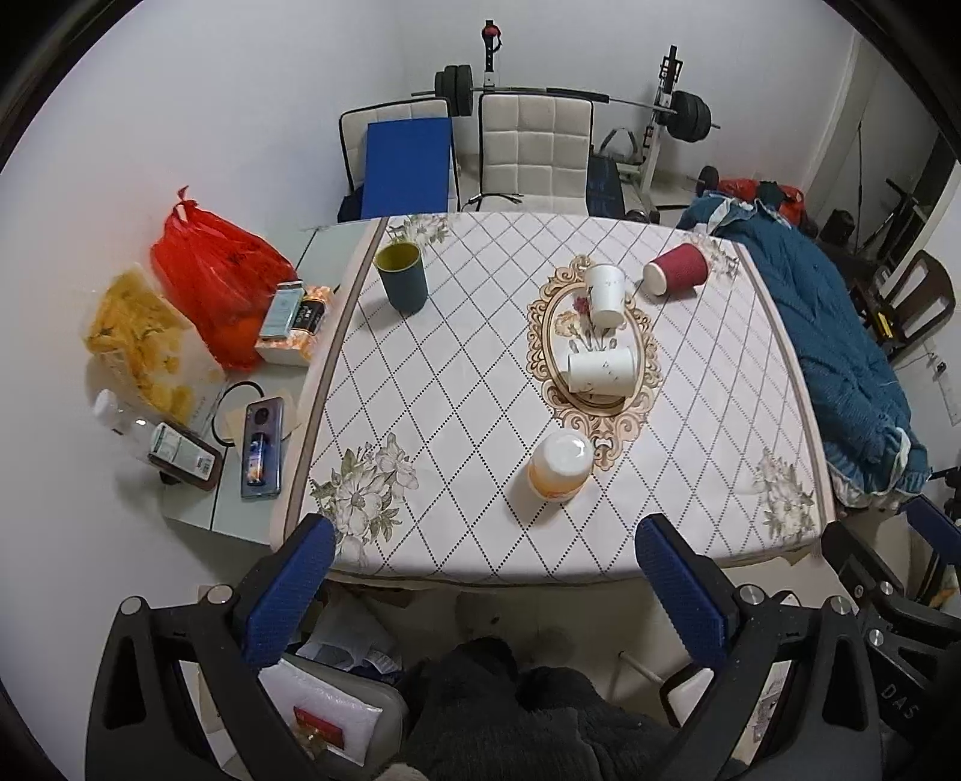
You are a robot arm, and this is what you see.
Prompt: Determine whether the dark teal cup @ <401, 276> is narrower than 3cm. Reply YES or NO.
Response: NO

Prompt: Please report the distance between the lens and the red bag. I need it in centimetres.
Response: approx. 44.6cm

Prompt: What distance is the patterned table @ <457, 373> from the camera at? I need it in centimetres.
Response: approx. 53.8cm

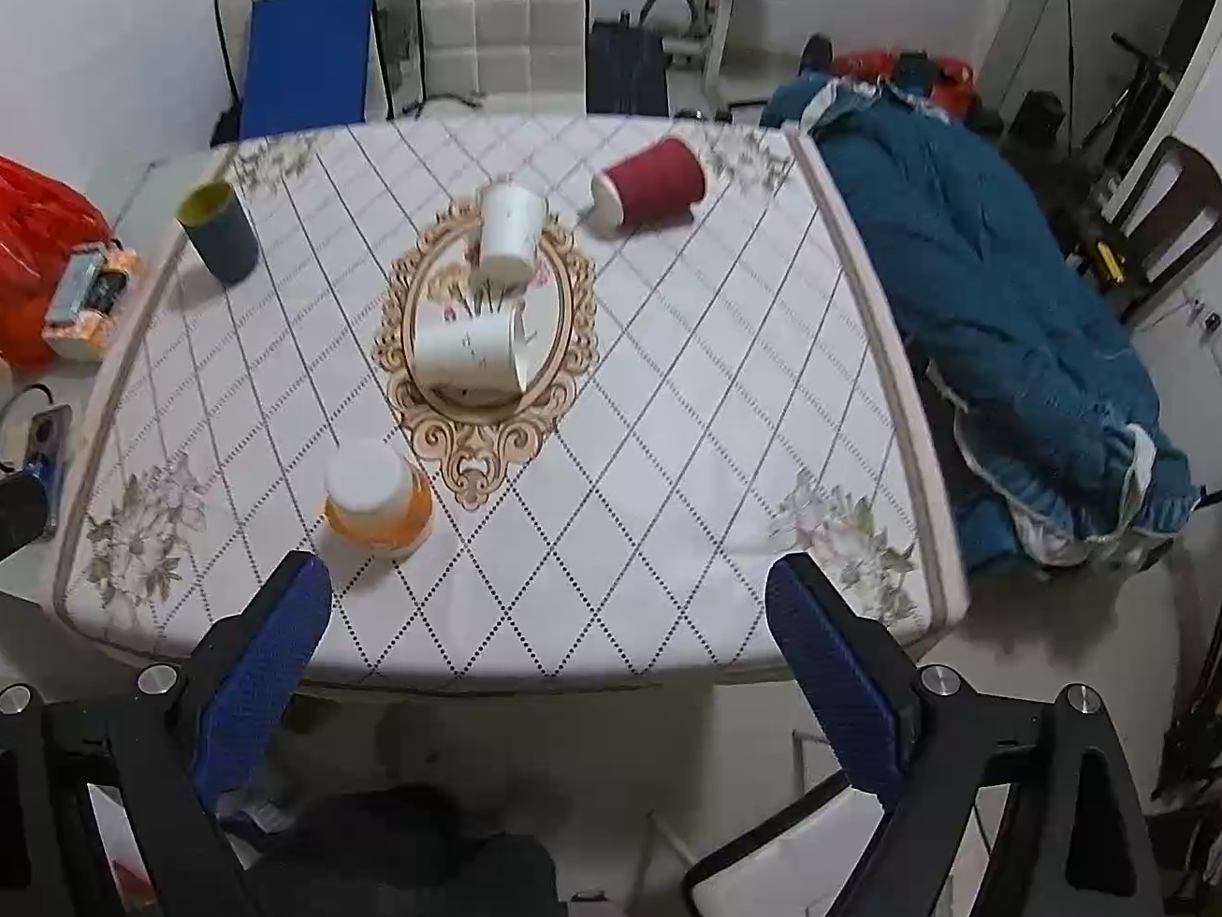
Prompt: Please report the distance between the lens and the orange cup @ <375, 498>. I need it in centimetres.
Response: approx. 37.2cm

Prompt: What distance is the dark teal cup @ <219, 231> from the camera at? I need it in centimetres.
Response: approx. 51.6cm

